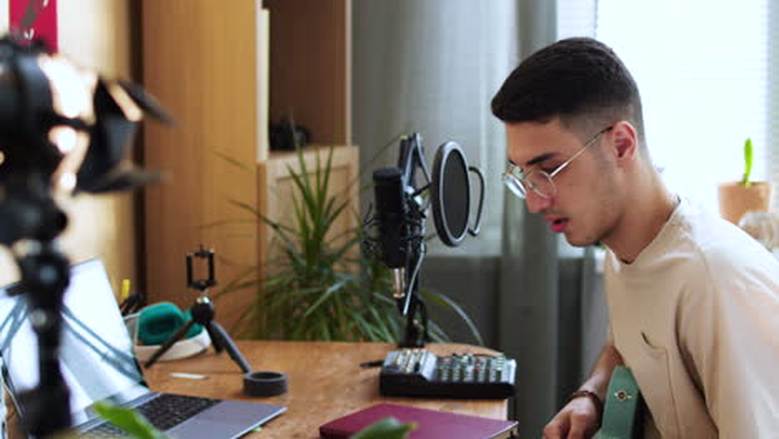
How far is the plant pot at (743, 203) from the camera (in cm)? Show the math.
Opposite edges: (719, 202), (770, 202)
Actual span across the line of sight ≈ 14.1 cm
Span in pixels = 770 - 719 = 51 px
Focal length ≈ 1030 px
Distance = focal length · actual span / span in pixels = 1030 · 14.1 / 51 = 284.8 cm
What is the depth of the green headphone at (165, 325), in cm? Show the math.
Opposite edges: (138, 340), (202, 326)
Actual span across the line of sight ≈ 13.2 cm
Span in pixels = √((202 - 138)² + (340 - 326)²) = 66 px
Distance = focal length · actual span / span in pixels = 1030 · 13.2 / 66 = 206.0 cm
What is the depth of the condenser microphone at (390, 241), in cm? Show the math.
Opposite edges: (387, 166), (395, 298)
Actual span across the line of sight ≈ 24.3 cm
Span in pixels = √((395 - 387)² + (298 - 166)²) = 132 px
Distance = focal length · actual span / span in pixels = 1030 · 24.3 / 132 = 189.6 cm
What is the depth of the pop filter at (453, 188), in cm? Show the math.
Opposite edges: (450, 141), (456, 246)
Actual span across the line of sight ≈ 18.4 cm
Span in pixels = √((456 - 450)² + (246 - 141)²) = 105 px
Distance = focal length · actual span / span in pixels = 1030 · 18.4 / 105 = 180.5 cm
